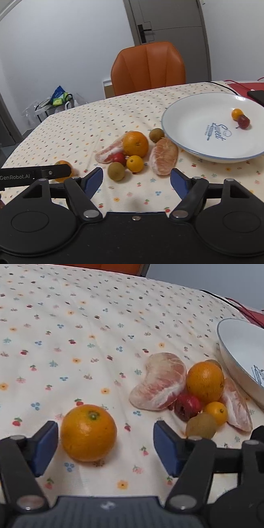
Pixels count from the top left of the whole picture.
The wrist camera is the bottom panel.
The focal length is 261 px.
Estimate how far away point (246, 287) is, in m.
1.068
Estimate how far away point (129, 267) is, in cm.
88.2
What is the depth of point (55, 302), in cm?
33.9
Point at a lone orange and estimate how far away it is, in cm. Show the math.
Location: (88, 432)
Endpoints: (85, 463), (91, 404)
Size in the image = √((91 - 85)² + (463 - 404)²) = 59 px
Real size ≈ 4.0 cm
Distance = focal length · real size / size in the image = 261 · 4.0 / 59 = 17.7 cm
